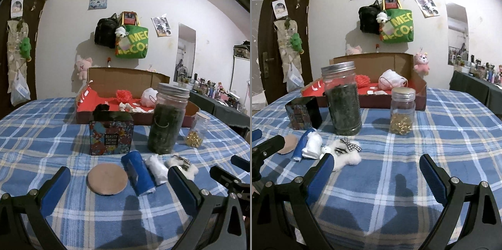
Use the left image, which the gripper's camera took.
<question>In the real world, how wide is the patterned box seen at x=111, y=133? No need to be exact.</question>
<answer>0.07 m</answer>
